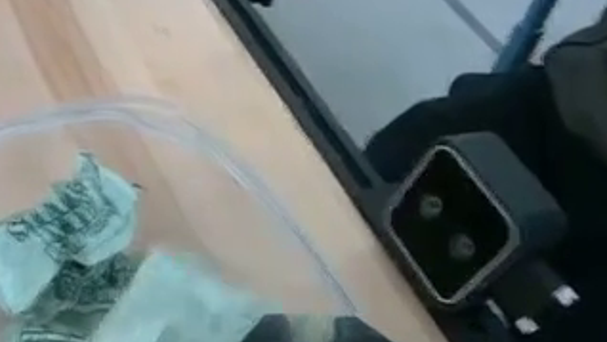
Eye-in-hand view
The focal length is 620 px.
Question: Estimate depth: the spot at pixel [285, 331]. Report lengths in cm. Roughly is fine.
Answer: 10 cm

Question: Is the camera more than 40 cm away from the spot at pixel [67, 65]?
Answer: no

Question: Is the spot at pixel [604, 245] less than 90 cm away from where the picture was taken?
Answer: yes

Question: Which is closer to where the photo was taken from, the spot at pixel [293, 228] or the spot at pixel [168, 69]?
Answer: the spot at pixel [293, 228]

